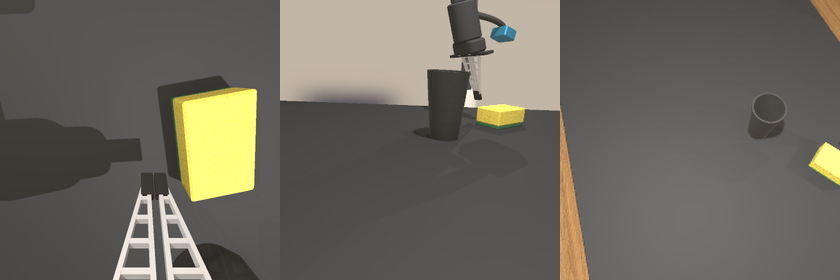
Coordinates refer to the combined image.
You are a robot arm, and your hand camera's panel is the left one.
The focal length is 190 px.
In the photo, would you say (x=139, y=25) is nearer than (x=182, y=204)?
Yes

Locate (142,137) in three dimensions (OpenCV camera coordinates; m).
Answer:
(0.002, -0.003, 0.186)

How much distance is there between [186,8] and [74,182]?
187 millimetres

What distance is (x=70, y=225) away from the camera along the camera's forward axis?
8.22 inches

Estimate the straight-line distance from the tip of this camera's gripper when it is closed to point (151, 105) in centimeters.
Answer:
6.6

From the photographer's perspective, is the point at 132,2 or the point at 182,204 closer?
the point at 132,2

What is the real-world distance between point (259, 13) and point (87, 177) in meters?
0.215

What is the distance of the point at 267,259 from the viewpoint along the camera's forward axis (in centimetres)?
25.4

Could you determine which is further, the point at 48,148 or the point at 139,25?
the point at 48,148

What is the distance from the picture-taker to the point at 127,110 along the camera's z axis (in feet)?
0.579

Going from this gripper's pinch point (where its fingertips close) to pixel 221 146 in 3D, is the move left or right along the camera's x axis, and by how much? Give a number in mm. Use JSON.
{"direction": "right", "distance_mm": 56}

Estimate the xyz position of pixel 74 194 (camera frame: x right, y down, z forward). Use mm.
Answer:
(-68, 56, 198)

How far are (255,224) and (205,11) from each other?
23.9 cm

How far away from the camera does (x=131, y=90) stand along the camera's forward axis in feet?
0.562

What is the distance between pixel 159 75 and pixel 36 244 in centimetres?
22.3

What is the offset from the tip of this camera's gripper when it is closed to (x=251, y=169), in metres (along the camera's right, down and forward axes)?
(0.085, -0.003, 0.016)

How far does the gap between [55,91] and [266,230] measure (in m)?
0.287

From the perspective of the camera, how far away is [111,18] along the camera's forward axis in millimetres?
153

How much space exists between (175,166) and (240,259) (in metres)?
0.154

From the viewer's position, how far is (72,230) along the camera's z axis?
21.1 centimetres

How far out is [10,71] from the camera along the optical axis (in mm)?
158

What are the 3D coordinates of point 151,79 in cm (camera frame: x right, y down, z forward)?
(1.0, -5.4, 17.0)

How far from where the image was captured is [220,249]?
0.789ft

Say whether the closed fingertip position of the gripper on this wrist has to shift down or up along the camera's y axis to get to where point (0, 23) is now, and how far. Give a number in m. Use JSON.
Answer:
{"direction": "up", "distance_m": 0.117}

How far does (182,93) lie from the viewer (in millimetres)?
176
